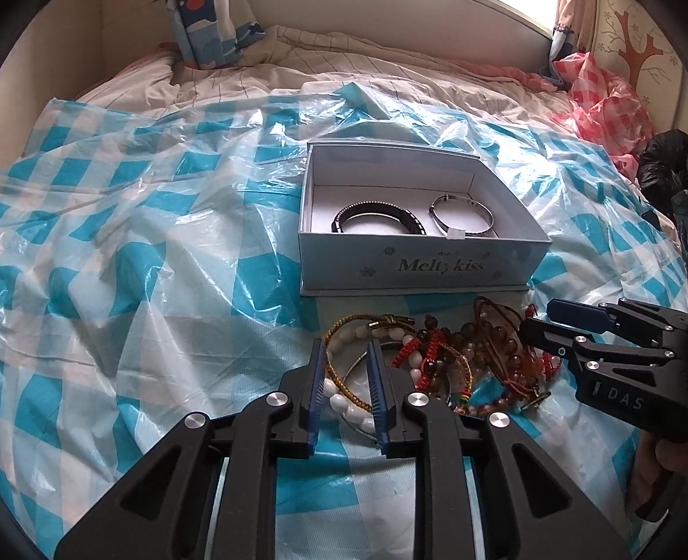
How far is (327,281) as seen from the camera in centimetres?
16.6

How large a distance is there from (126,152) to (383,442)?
45.9 cm

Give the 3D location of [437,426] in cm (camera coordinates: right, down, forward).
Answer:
(2.6, 4.1, 6.5)

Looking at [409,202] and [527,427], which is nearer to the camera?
[527,427]

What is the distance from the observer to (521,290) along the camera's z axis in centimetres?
18.2

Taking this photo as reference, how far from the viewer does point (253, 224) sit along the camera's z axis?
0.20 meters

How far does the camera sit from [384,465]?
0.11 meters

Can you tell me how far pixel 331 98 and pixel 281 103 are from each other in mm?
88

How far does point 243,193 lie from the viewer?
0.22 meters

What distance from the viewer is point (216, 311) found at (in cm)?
13.9

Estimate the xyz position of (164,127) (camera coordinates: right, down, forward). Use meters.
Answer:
(-0.294, -0.251, 0.320)

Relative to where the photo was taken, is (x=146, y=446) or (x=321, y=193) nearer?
(x=146, y=446)

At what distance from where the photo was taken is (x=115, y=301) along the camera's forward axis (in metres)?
0.14

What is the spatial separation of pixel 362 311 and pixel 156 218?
17.1cm

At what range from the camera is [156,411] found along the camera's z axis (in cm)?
10.2

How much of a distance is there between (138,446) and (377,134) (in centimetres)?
42.7

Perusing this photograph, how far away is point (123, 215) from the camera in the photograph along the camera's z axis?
0.18m

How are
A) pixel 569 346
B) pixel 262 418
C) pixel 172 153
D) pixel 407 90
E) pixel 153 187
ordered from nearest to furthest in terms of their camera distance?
pixel 262 418 → pixel 569 346 → pixel 153 187 → pixel 172 153 → pixel 407 90

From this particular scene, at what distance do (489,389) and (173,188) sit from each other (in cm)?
34.0

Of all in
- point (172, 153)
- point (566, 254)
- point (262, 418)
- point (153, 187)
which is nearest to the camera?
point (262, 418)

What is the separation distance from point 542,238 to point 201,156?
386 millimetres

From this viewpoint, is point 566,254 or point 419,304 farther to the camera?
point 566,254

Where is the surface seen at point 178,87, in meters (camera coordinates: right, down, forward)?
(-0.398, -0.465, 0.435)
